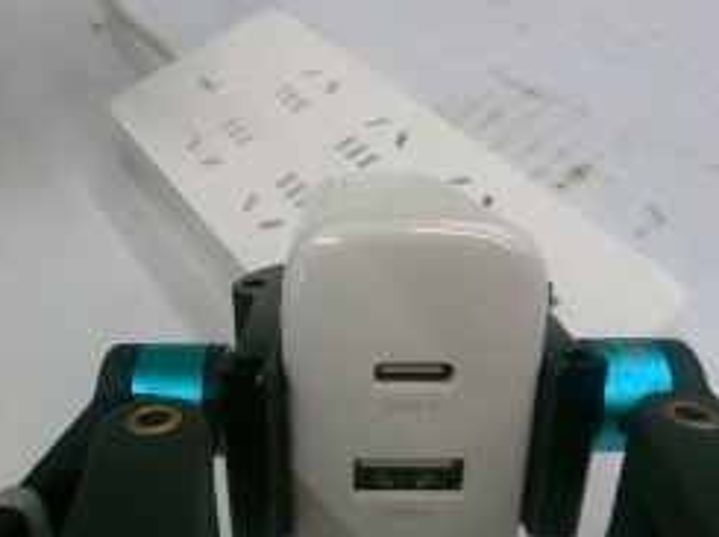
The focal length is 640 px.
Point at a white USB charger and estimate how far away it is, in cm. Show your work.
Location: (409, 391)
Edge pixels: (289, 387), (535, 387)
Size in pixels = 535 - 289 = 246 px
Physical size ≈ 3.2 cm
Distance from the camera = focal length · physical size / size in pixels = 640 · 3.2 / 246 = 8.3 cm
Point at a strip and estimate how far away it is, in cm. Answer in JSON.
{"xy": [344, 151], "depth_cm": 21.9}
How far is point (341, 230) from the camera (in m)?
0.08
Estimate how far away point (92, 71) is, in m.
0.33
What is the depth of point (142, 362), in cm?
9.0
